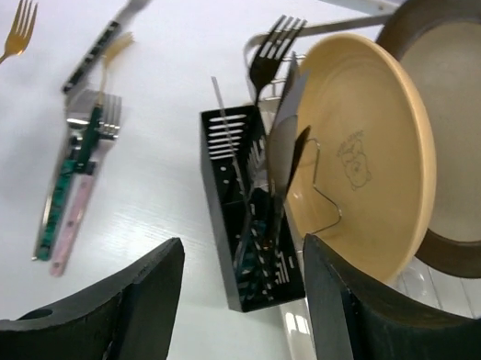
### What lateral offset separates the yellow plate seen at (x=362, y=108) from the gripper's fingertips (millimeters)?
89 to the right

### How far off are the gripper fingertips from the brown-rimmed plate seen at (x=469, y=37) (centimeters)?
22.8

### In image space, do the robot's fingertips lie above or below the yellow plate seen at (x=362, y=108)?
below

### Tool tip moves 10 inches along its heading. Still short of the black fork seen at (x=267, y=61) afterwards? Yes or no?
no

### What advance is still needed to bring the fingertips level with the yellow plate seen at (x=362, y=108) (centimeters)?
15.2

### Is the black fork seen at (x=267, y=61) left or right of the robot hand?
right

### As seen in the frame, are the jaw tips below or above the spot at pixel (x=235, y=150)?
below

